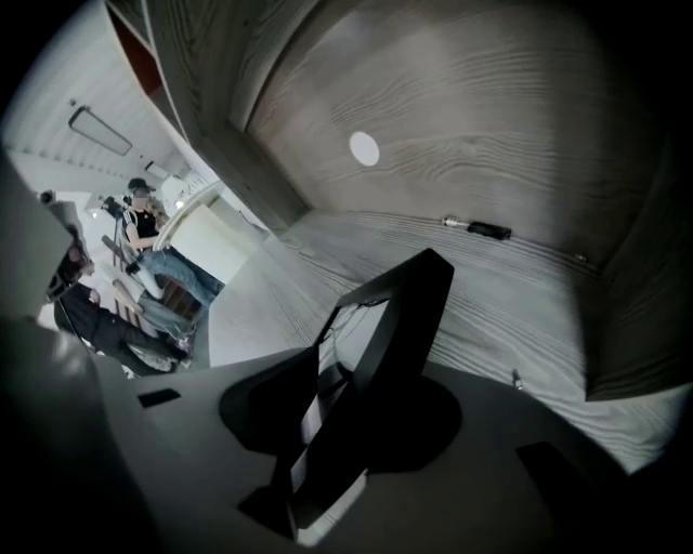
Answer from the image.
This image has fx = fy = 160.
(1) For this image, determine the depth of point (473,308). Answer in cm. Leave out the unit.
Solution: 12.3
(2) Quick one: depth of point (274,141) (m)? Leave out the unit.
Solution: 0.285
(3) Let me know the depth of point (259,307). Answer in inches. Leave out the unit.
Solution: 11.4
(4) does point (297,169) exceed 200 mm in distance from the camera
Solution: Yes
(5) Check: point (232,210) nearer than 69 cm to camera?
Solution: No
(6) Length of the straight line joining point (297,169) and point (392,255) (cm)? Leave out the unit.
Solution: 30.7
